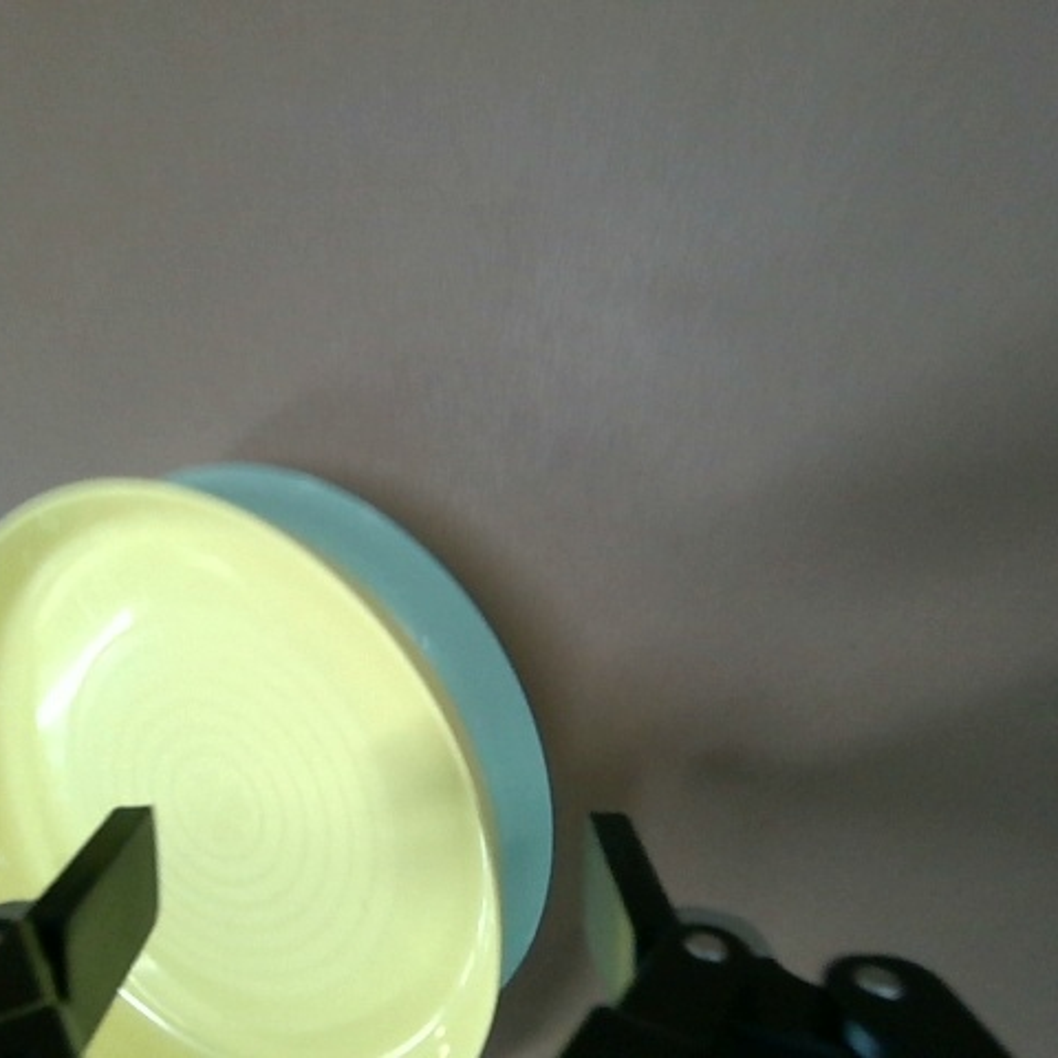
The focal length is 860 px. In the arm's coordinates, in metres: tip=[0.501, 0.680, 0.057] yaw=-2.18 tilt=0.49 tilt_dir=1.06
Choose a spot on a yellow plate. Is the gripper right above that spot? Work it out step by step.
Yellow plate: at (144, 649)
Where the gripper would land: (476, 756)
Error right in the picture ≈ -0.106 m
Error up in the picture ≈ 0.012 m
Picture right, in the arm's axes = (cos(yaw), sin(yaw)) = (cos(-2.18), sin(-2.18)) = (-0.572, -0.820)
Picture up, in the arm's axes = (-sin(yaw), cos(yaw)) = (0.820, -0.572)
Move = error right × picture right + error up × picture up = -0.106 × (-0.572, -0.820) + 0.012 × (0.820, -0.572) = (0.070, 0.080) m
New position = tip + move = (0.501, 0.680) + (0.070, 0.080) = (0.571, 0.760) m
Distance to move = √(0.070² + 0.080²) = 0.106 m
Lined up (within 0.02 m)? 0.106 ≥ 0.02, so no
